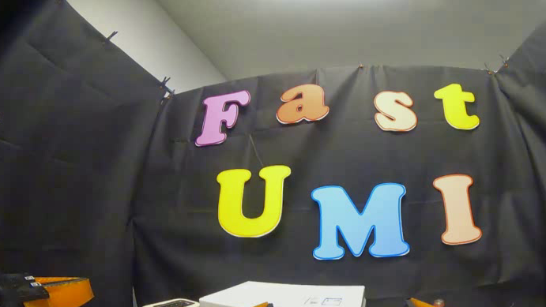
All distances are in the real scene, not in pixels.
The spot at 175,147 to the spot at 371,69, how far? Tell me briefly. Close to 104.1 centimeters.
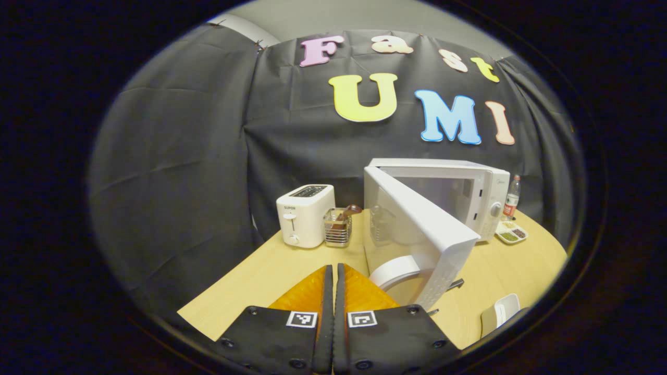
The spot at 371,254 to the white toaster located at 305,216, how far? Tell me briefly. Close to 22.3 centimeters.
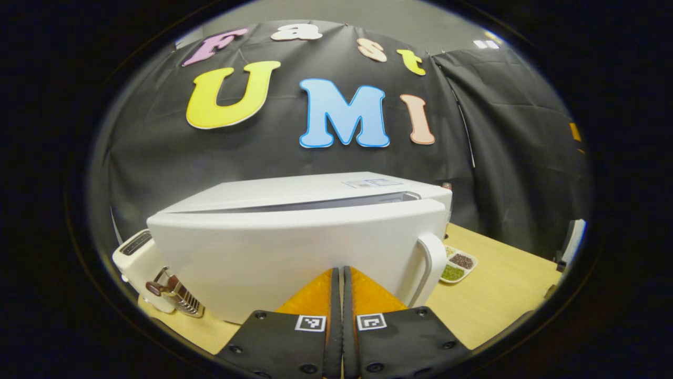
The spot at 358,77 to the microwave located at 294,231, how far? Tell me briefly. Close to 77.7 centimeters.
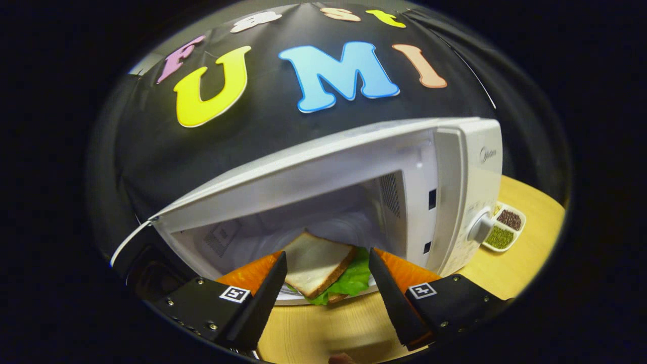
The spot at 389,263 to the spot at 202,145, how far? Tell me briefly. Close to 53.7 centimeters.
